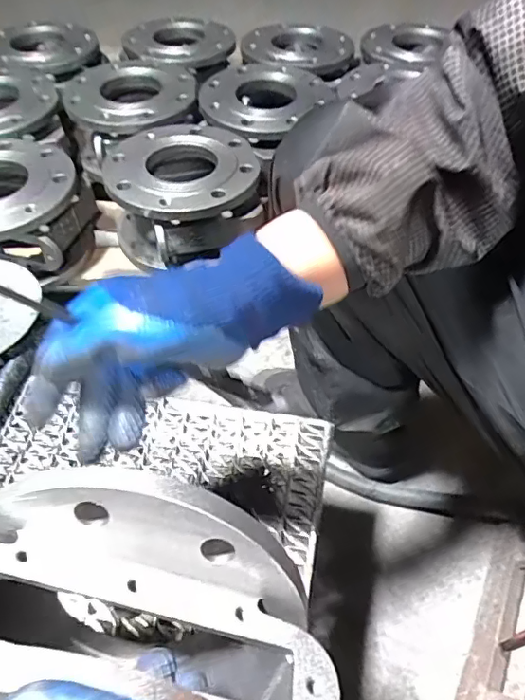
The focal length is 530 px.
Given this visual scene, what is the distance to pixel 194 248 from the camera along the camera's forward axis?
2.450ft

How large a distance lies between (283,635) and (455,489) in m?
0.497

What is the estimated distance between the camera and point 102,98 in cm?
84.9

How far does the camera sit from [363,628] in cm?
60.6

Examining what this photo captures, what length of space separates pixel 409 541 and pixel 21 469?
46.0 centimetres

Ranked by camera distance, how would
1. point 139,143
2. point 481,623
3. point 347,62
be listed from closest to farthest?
point 481,623, point 139,143, point 347,62

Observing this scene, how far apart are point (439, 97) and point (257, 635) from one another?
306 mm

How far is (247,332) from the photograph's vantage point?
301 mm

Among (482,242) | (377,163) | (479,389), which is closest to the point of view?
(377,163)

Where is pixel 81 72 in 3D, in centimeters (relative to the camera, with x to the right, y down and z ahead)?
(-30.3, -46.3, 89.3)

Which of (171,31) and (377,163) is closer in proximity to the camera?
(377,163)

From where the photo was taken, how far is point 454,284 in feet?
1.187

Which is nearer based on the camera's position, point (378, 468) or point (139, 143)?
point (378, 468)

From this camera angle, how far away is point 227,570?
29.5cm

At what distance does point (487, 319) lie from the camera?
0.368 meters

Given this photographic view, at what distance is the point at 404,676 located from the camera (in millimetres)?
577

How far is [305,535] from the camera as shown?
46.3 cm

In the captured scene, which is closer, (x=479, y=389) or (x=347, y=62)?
(x=479, y=389)

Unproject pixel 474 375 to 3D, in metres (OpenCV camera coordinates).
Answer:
(0.153, 0.018, 0.388)

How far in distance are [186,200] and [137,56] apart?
0.477m

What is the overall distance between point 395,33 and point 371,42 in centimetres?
5.3

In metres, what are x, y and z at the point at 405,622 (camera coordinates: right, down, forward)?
(0.163, 0.312, 0.613)

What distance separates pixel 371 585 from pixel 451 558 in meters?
0.108
